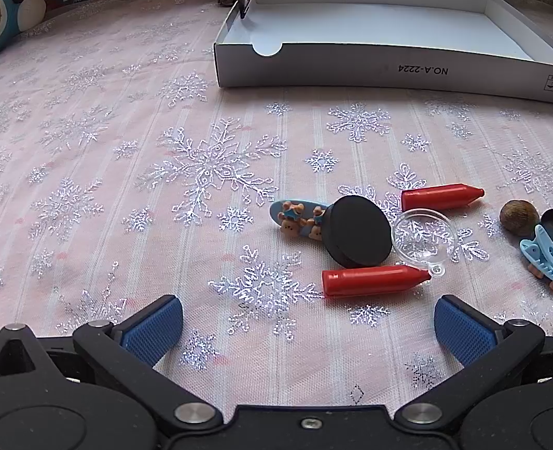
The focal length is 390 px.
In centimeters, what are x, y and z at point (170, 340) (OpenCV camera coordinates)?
(-4.0, 4.3, 13.6)

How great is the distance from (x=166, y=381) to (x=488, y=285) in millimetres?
142

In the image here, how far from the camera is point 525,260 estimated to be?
158 millimetres

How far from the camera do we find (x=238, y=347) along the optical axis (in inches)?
5.71

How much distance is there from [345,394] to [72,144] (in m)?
0.234

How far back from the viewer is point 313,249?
174 millimetres

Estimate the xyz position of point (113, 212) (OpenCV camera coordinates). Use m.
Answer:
(-0.088, -0.006, 0.196)

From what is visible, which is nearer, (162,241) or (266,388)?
(266,388)

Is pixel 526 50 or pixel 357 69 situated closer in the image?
pixel 357 69

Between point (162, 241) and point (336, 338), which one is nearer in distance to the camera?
point (336, 338)

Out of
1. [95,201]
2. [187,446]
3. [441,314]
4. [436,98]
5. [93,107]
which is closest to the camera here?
[187,446]

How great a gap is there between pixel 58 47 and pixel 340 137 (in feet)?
1.262

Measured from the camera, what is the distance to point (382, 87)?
26.1 cm

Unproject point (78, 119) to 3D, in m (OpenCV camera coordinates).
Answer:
(-0.154, -0.078, 0.263)

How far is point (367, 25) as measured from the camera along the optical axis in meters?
0.350

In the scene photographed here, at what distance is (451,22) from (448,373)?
15.40 inches

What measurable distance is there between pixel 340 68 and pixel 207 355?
20.4cm

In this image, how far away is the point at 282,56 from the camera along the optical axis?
0.811 feet

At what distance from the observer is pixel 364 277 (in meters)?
0.150

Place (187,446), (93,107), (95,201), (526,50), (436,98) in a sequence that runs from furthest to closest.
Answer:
(526,50), (93,107), (436,98), (95,201), (187,446)

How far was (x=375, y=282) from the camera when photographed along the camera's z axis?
0.491 ft

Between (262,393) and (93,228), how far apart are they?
0.402 ft

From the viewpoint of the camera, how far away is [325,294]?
0.157 m
